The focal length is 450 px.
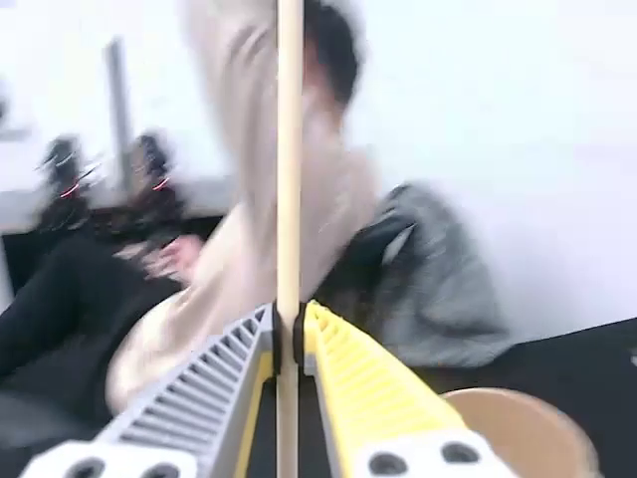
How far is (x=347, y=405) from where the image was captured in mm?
90

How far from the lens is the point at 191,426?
0.272ft

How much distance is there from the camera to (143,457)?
0.231 ft

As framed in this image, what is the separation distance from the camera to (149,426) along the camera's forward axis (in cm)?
8.2

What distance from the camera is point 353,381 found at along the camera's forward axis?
0.097 meters

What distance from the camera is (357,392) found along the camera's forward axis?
0.307 ft

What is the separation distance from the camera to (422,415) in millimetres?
86

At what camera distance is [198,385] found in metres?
0.094
